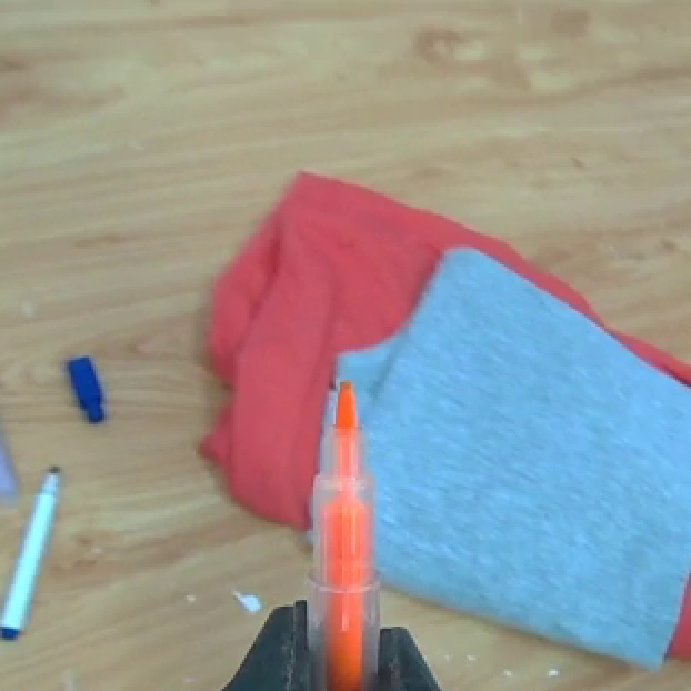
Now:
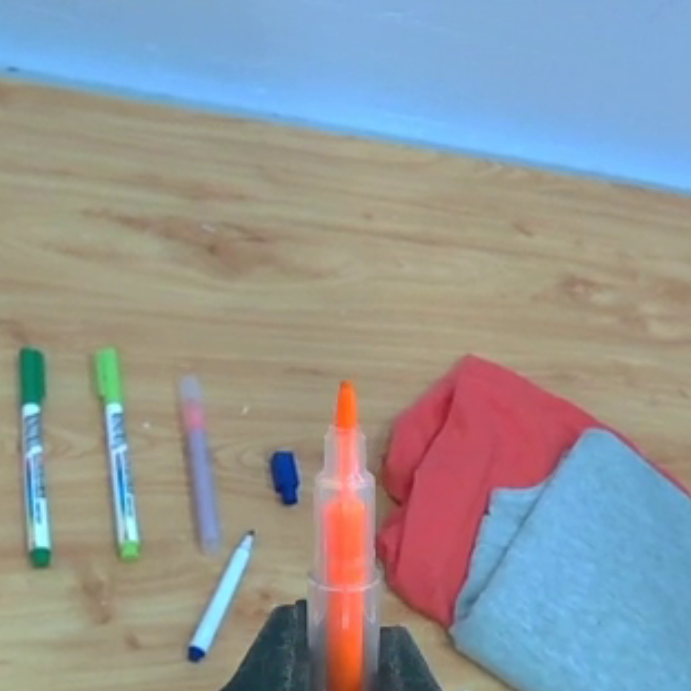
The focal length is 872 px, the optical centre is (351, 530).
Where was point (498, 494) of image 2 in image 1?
[344, 359]
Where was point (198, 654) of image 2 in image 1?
[12, 631]
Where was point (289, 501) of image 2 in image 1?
[96, 418]
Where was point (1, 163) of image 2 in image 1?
out of view
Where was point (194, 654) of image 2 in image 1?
[7, 632]
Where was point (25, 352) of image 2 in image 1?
out of view
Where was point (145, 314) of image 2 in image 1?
out of view
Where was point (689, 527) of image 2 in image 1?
[581, 352]
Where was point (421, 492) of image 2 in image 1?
[251, 373]
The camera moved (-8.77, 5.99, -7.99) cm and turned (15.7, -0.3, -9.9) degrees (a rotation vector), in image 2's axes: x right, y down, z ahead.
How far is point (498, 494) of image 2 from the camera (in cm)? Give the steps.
In image 1: (344, 359)
Lens distortion: small
With the camera's turn undone = (344, 359) rotated by (-15.7, 0.3, 9.9) degrees = (357, 601)
Parallax in x = 357 - 498 = -141 px
Pixels from centre = 357 - 351 = 6 px
Depth = (focal length * move right - pixels from centre * move ahead) / parallax = (872 * (-8.77) - 6 * (-7.99)) / (-141) = (-7647.44 - (-47.94)) / (-141) = -7599.5 / (-141) = 53.9 cm
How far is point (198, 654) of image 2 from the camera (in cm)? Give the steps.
In image 1: (12, 631)
Lens distortion: small
With the camera's turn undone = (12, 631) rotated by (-15.7, 0.3, 9.9) degrees = (-38, 820)
Parallax in x = -38 - 198 = -236 px
Pixels from centre = -38 - 351 = -389 px
Depth = (focal length * move right - pixels from centre * move ahead) / parallax = (872 * (-8.77) - (-389) * (-7.99)) / (-236) = (-7647.44 - 3108.11) / (-236) = -10755.55 / (-236) = 45.6 cm
